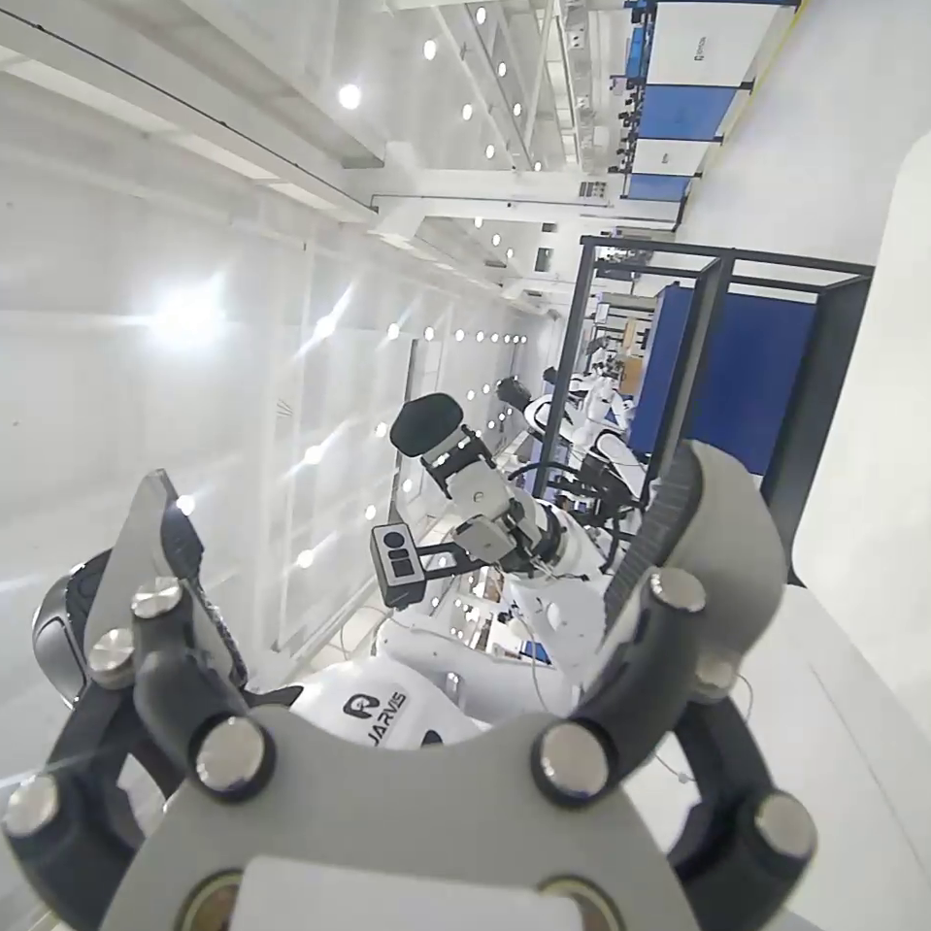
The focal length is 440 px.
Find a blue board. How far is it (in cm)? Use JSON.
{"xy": [675, 112], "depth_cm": 412.7}
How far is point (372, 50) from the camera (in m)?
3.80
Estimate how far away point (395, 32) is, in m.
4.00
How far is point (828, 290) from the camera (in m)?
1.31
